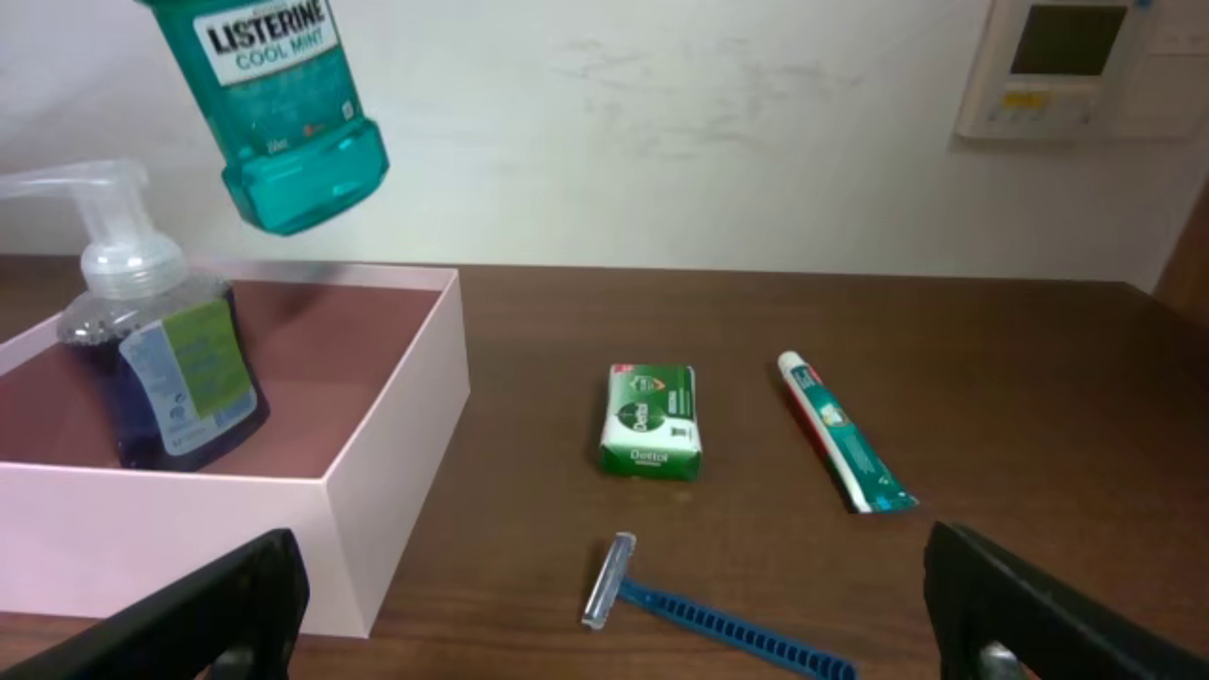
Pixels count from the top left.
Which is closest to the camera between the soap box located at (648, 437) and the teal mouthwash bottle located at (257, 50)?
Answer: the teal mouthwash bottle
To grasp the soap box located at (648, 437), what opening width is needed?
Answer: about 5.3 centimeters
